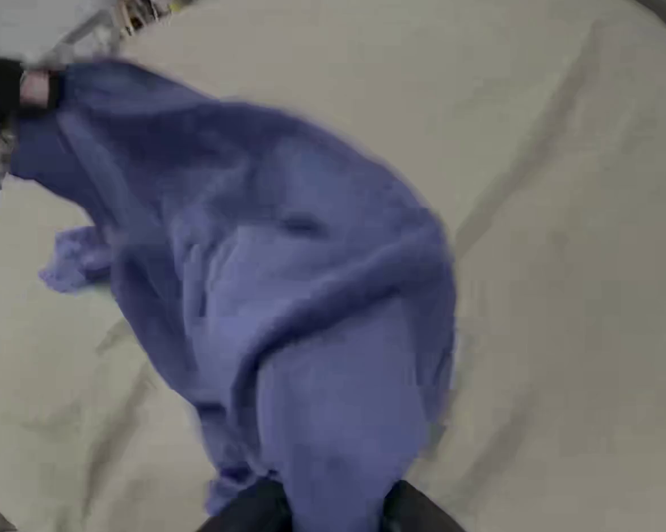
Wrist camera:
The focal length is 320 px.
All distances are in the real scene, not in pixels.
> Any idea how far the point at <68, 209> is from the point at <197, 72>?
Straight line: 293 mm.
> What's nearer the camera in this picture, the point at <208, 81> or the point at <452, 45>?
The point at <452, 45>.
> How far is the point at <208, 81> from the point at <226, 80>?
Just about 39 mm.
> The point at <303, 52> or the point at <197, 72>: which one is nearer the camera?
It looks like the point at <303, 52> is nearer.
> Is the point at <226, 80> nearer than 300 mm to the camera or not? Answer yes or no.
No.
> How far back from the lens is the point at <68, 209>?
It's about 377 mm away.
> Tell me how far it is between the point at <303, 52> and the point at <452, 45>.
They're about 185 mm apart.
